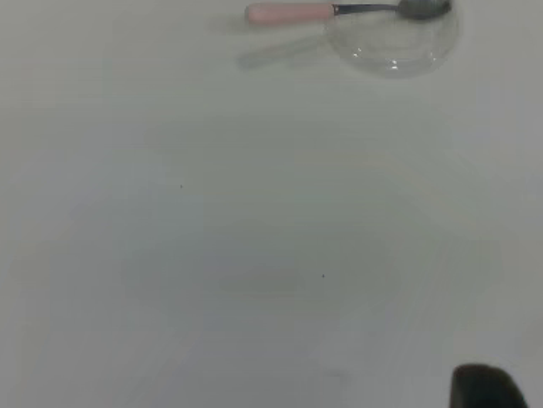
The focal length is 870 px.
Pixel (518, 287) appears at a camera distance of 0.499 meters.
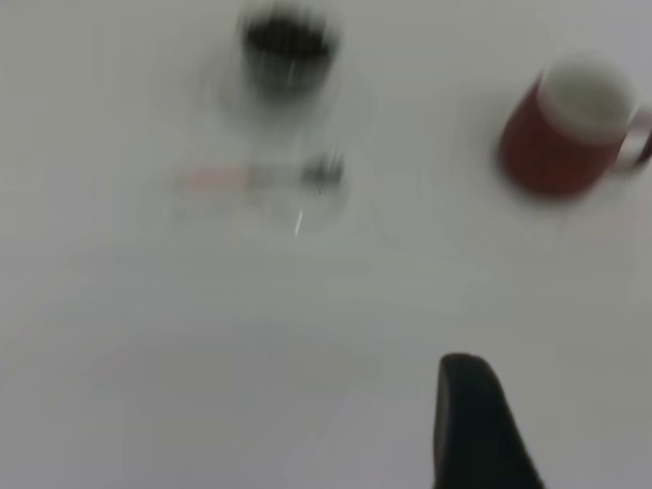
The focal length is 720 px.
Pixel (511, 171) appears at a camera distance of 0.622 meters.
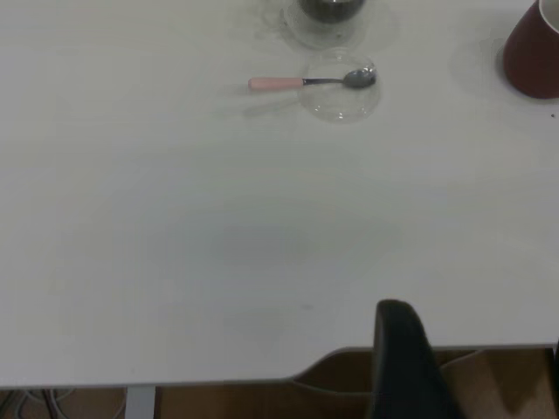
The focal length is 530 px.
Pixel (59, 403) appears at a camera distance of 1.065 meters.
